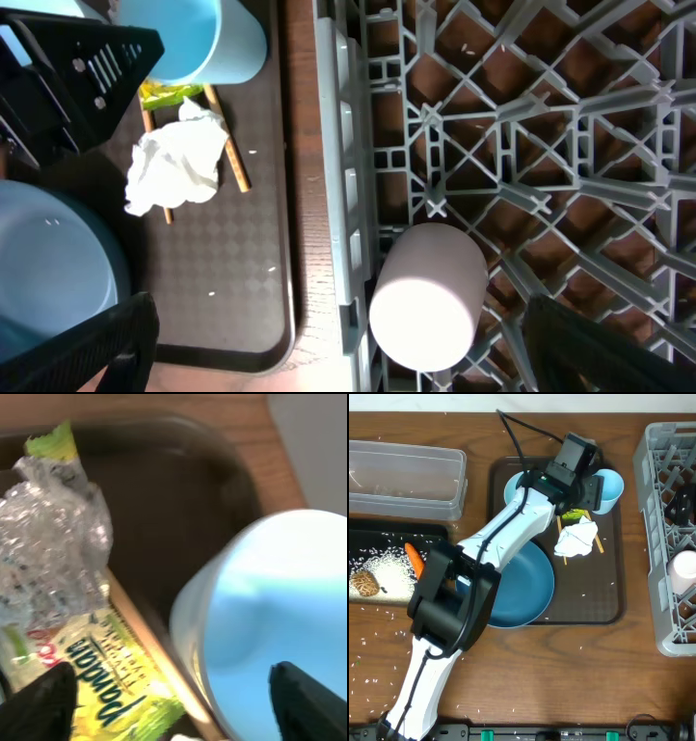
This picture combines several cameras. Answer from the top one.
Q: How wide should I open the fingers to get around the pink cup at column 427, row 294? Tell me briefly.
A: Just about 59 mm.
Q: Given the pink cup at column 427, row 294 and the dishwasher rack at column 522, row 142, return the one closer to the camera. Tell me briefly.
A: The pink cup is nearer.
Q: What's the straight distance from the dishwasher rack at column 522, row 142 over to the pink cup at column 427, row 294? Tell me briefly.
A: ~138 mm
